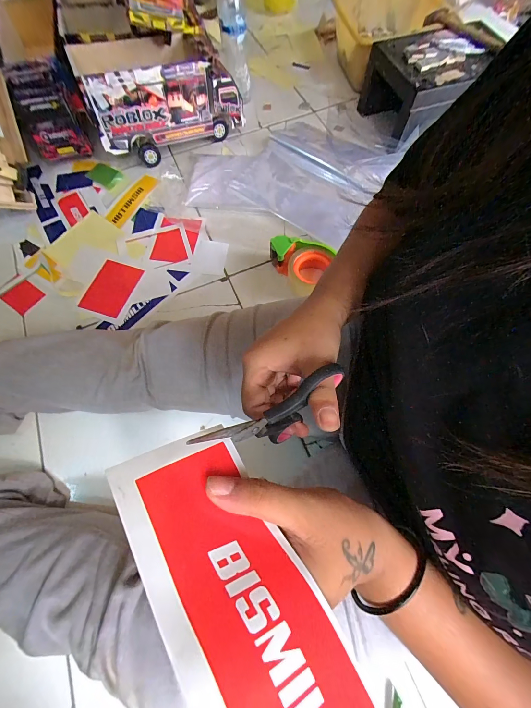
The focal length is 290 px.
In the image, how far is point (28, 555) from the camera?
1.111 ft

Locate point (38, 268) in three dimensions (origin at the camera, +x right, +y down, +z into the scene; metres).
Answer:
(-0.468, -0.176, 0.588)

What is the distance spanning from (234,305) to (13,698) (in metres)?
0.62

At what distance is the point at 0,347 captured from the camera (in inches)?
17.83

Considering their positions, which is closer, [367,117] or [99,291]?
[99,291]

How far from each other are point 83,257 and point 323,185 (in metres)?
0.54

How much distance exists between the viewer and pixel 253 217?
0.64 metres

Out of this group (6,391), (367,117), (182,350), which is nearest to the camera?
(182,350)

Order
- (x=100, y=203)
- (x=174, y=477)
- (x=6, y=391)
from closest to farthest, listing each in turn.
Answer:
1. (x=174, y=477)
2. (x=6, y=391)
3. (x=100, y=203)

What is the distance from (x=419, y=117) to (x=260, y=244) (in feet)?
1.45

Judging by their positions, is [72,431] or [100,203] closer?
[72,431]

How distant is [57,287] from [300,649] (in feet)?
2.22

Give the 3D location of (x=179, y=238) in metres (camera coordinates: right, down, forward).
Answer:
(-0.183, -0.246, 0.610)

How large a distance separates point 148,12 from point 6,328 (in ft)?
2.04

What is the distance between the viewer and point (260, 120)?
2.508ft

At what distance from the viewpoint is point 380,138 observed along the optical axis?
680 millimetres

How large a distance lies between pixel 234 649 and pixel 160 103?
2.668ft

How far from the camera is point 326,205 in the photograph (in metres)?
0.64

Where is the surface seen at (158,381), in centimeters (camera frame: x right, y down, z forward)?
(-14.5, 3.8, 38.8)

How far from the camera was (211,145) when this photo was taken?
709 mm

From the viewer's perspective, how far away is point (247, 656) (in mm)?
109

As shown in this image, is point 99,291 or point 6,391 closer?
point 6,391

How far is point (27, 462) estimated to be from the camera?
1.524 feet
